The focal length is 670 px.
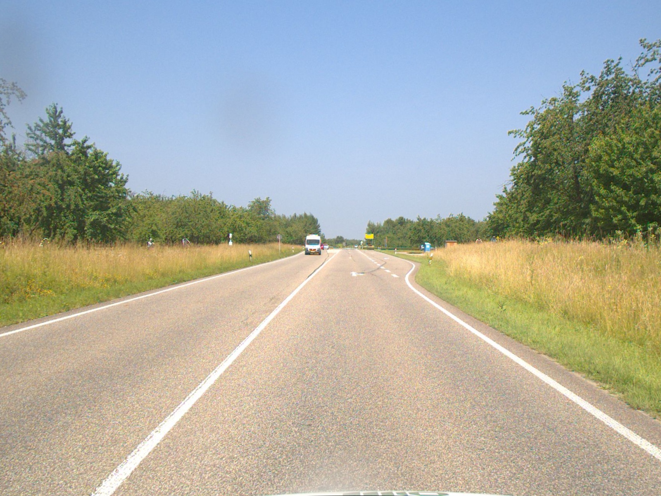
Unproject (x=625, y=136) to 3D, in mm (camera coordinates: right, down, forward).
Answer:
(14345, -5176, 31785)

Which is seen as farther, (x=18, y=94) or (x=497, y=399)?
(x=18, y=94)

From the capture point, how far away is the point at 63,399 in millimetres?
6717

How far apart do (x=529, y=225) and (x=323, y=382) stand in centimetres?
5474

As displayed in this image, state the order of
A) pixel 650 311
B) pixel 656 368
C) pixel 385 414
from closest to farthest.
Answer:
1. pixel 385 414
2. pixel 656 368
3. pixel 650 311

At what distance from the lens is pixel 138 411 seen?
6231 mm

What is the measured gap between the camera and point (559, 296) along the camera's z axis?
52.2 ft

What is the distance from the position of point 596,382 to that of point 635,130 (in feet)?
90.9

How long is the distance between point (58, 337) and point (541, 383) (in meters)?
7.61

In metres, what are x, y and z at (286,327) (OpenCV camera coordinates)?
(-0.80, 1.38, 12.21)

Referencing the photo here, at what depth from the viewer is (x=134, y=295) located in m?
19.1

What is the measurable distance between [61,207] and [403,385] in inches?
1567

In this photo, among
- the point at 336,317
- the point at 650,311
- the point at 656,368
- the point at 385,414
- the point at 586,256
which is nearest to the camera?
the point at 385,414

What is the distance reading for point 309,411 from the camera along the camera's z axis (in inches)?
244

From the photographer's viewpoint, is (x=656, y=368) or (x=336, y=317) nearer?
(x=656, y=368)

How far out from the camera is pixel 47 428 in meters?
5.70

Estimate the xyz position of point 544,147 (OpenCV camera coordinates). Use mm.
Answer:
(13111, -5842, 40263)

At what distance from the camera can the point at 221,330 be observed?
38.7 feet

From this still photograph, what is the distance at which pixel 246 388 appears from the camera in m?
7.20

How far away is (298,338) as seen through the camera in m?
10.8

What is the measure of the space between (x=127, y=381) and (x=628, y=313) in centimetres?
918

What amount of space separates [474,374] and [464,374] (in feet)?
0.41

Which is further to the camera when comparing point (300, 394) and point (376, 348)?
point (376, 348)
